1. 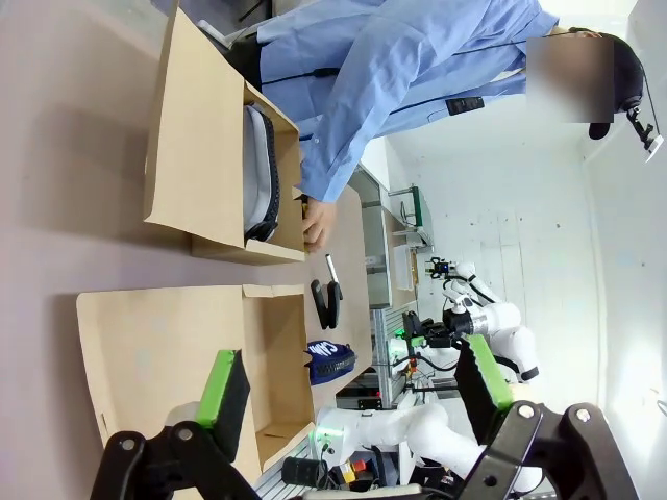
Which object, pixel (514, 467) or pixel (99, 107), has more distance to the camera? pixel (99, 107)
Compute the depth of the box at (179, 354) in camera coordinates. 34.5 cm
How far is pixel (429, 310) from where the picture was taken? 348.7 cm
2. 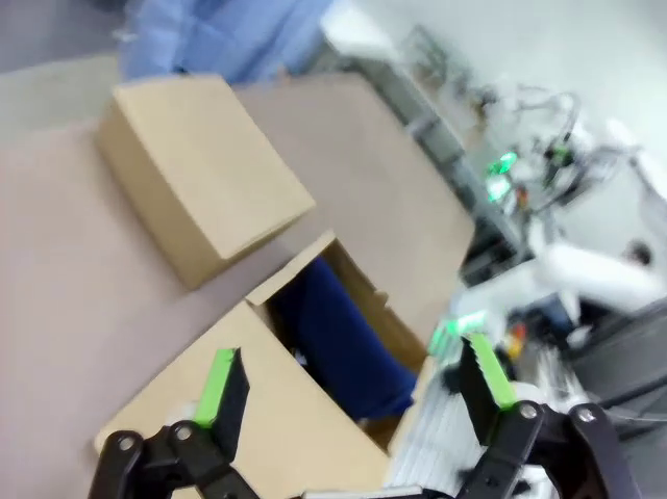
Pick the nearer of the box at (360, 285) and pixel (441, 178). the box at (360, 285)
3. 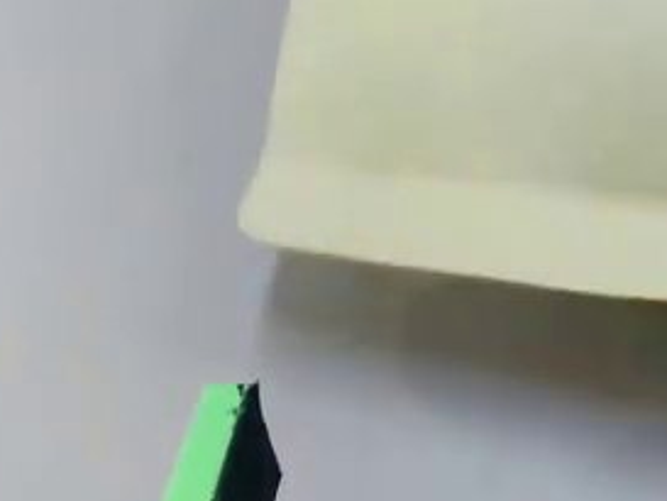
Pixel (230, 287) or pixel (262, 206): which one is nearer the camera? pixel (262, 206)
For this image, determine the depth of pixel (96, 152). 26.4 cm
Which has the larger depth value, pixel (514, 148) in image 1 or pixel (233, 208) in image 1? pixel (514, 148) in image 1
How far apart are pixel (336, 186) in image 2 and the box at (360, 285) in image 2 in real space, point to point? 25.1 cm
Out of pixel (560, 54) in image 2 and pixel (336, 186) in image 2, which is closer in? pixel (336, 186) in image 2
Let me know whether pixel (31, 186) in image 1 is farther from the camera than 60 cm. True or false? false
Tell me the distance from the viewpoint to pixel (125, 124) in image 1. 37.7 cm
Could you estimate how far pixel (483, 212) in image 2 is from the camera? 188.6 cm
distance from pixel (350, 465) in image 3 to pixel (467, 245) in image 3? 6.2 cm
